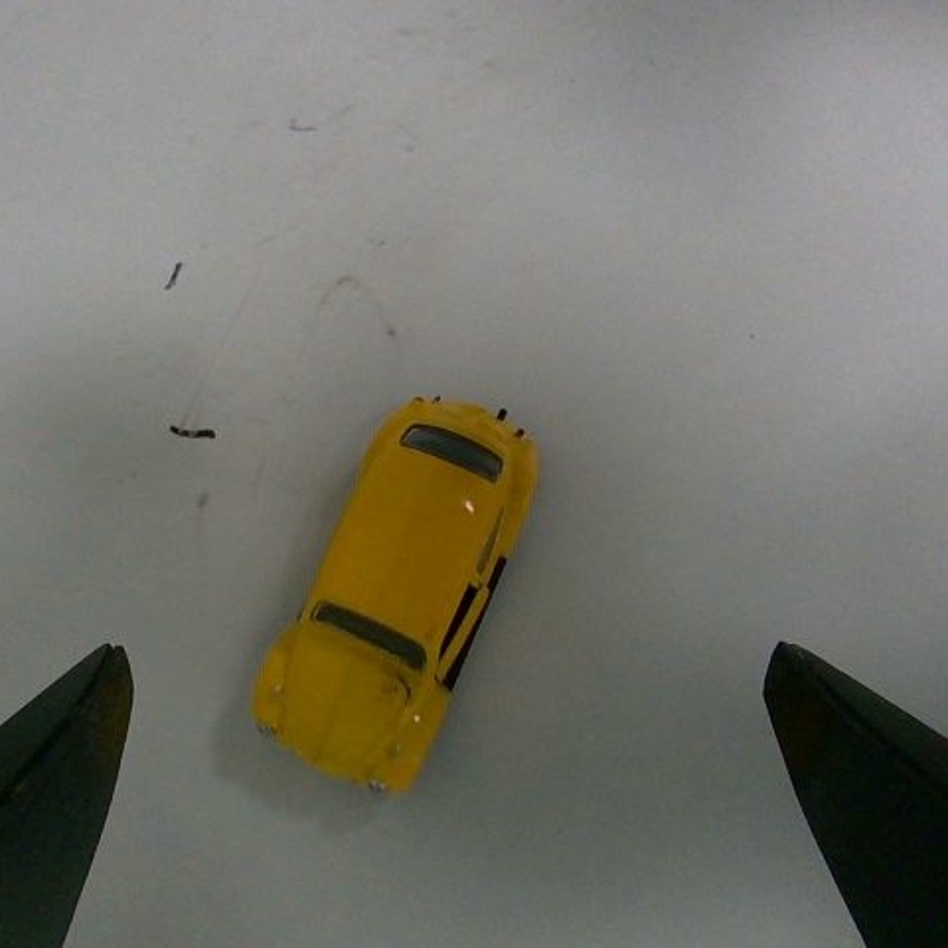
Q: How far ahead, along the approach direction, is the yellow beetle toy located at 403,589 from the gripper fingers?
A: Roughly 6 centimeters.
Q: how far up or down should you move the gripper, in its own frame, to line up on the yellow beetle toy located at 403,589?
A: Down by 4 centimeters.
